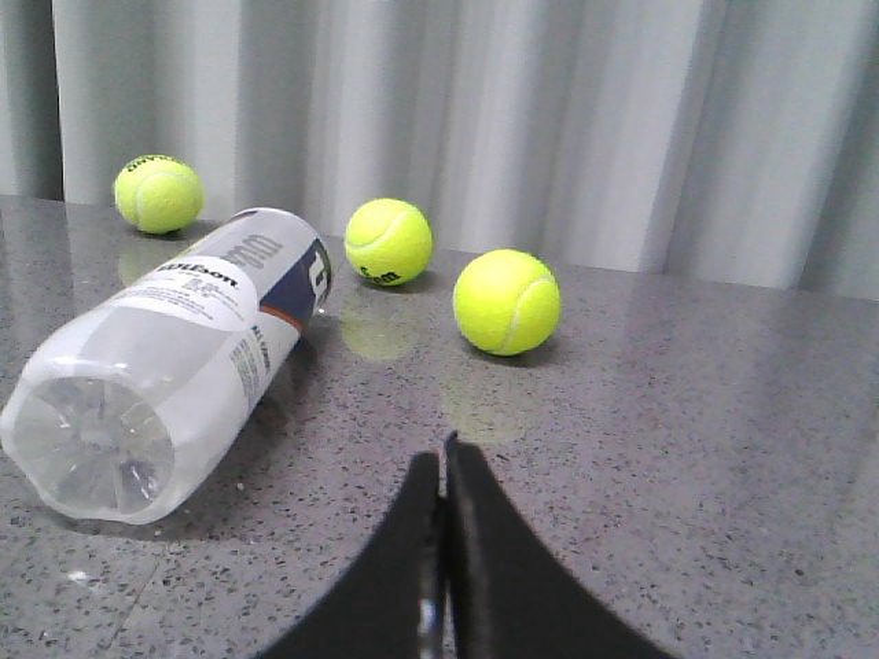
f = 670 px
- How far is the can at (x=206, y=323) beyond where the jaws currently end, along the gripper axis?
Options: 14.4 centimeters | 3.7 centimeters | 7.3 centimeters | 28.4 centimeters
- 14.4 centimeters
- Relative to my gripper, is the can at (x=206, y=323) on the left or the right?
Options: left | right
- left
